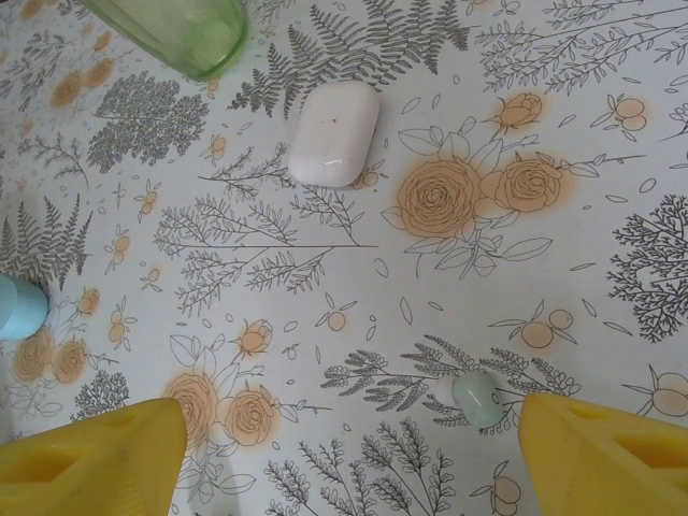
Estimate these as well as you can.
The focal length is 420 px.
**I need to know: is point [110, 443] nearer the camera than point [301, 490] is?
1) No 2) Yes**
2) Yes

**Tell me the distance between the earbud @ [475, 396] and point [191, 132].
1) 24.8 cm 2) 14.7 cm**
1) 24.8 cm

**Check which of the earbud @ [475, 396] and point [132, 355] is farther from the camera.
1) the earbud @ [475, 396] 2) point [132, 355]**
2) point [132, 355]

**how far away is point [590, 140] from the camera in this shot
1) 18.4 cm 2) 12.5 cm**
1) 18.4 cm

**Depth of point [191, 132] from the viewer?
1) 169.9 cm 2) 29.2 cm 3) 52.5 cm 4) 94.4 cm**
2) 29.2 cm

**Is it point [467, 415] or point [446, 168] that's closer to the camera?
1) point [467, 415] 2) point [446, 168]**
1) point [467, 415]

